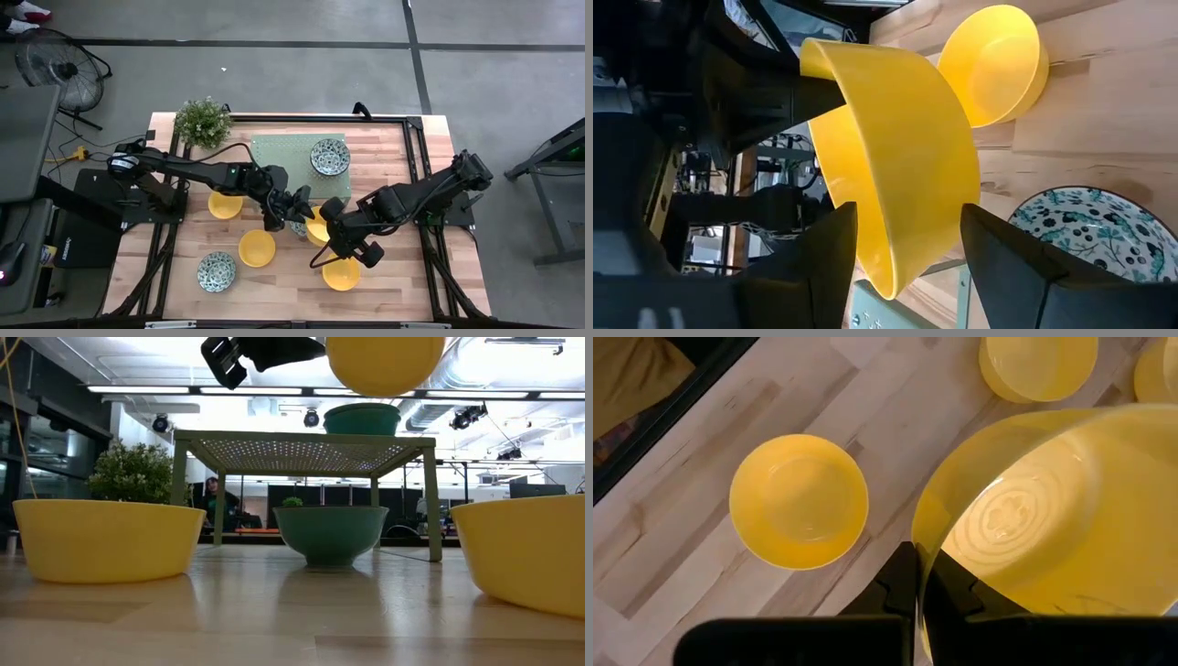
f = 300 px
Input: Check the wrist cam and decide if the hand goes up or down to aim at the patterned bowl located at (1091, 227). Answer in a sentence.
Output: To point straight at the patterned bowl located at (1091, 227), the robot's hand shifts in its camera picture down.
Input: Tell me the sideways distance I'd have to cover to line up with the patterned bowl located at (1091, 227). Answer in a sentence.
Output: The side offset from the fingertips to the patterned bowl located at (1091, 227) works out to 0.155 metres to the right.
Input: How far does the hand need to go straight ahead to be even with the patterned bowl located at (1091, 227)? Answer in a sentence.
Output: The forward offset of the patterned bowl located at (1091, 227) from the gripper's fingertips along the tool axis is 0.111 metres.
